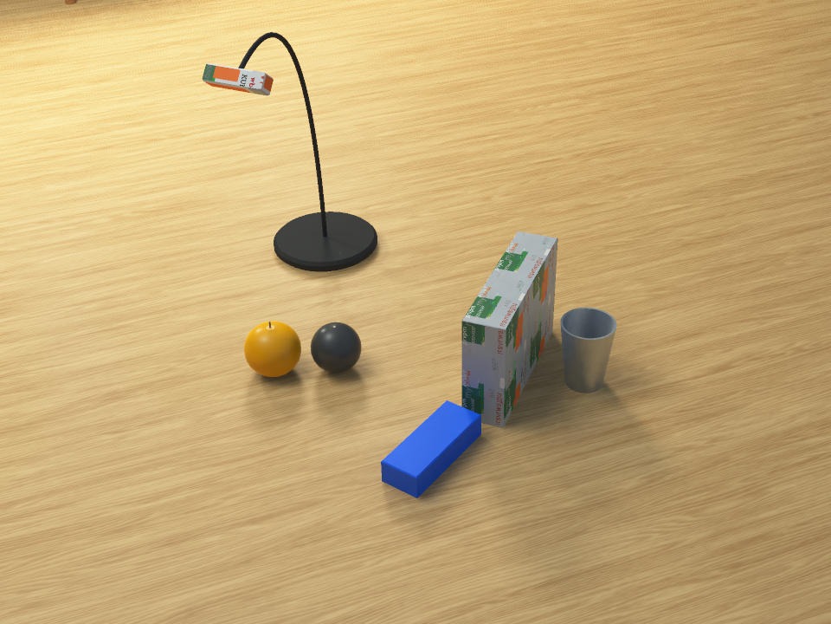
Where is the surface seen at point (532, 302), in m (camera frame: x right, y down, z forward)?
(0.153, -0.012, 1.490)

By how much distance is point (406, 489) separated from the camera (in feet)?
4.506

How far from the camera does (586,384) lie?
1.518 metres

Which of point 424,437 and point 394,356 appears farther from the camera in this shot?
point 394,356

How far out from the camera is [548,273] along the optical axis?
154.4 centimetres

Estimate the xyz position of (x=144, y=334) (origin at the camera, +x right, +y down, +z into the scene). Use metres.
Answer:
(-0.394, 0.033, 1.662)

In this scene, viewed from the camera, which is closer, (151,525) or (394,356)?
(151,525)

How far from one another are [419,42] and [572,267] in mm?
977

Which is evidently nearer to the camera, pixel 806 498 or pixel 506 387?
pixel 806 498

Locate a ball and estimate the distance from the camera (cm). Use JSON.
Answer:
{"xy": [336, 347], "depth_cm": 153.2}

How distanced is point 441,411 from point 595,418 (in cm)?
20.5

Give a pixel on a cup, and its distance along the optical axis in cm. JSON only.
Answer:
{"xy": [586, 352], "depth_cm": 148.0}

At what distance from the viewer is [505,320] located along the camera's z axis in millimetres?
1400

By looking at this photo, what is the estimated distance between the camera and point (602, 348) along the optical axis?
148.0 centimetres

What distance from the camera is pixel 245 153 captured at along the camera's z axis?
213.4 cm

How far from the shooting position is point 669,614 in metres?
1.219

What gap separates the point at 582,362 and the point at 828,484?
334 millimetres

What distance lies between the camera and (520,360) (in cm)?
148.9

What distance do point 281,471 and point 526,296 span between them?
0.378 meters
